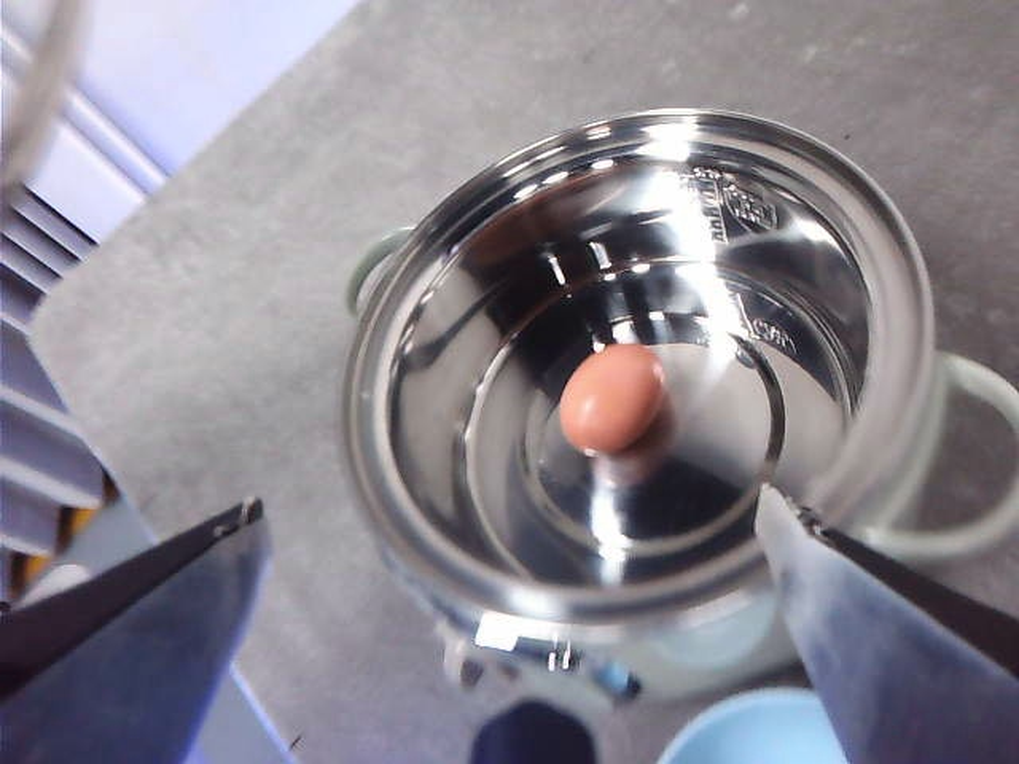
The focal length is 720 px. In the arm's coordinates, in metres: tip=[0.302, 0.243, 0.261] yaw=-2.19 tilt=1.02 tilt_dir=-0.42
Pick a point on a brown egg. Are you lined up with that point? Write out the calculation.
Brown egg: pixel (613, 393)
Going straight down, the gripper lands at: (687, 738)
Gap right in the image ≈ -0.004 m
Gap up in the image ≈ 0.126 m
Image right, in the arm's axes = (cos(yaw), sin(yaw)) = (cos(-2.19), sin(-2.19)) = (-0.580, -0.814)
Image up, in the arm's axes = (-sin(yaw), cos(yaw)) = (0.814, -0.580)
Move = gap right × image right + gap up × image up = -0.004 × (-0.580, -0.814) + 0.126 × (0.814, -0.580) = (0.105, -0.070) m
New position = tip + move = (0.302, 0.243) + (0.105, -0.070) = (0.407, 0.173) m
Distance to move = √(0.105² + (-0.070)²) = 0.126 m
Lined up (within 0.02 m)? 0.126 ≥ 0.02, so no
